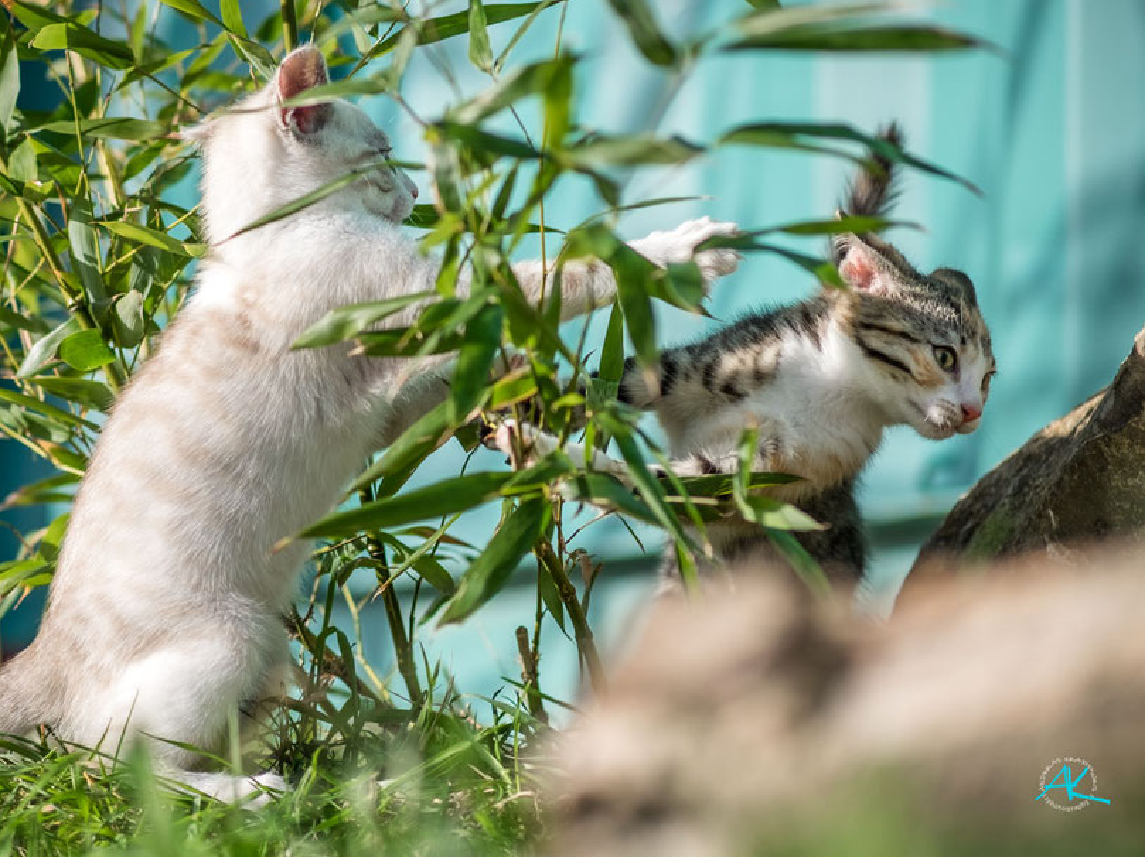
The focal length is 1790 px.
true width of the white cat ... 11.9 centimeters
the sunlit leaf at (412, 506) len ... 8.7 centimeters
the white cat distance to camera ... 89.2 centimeters
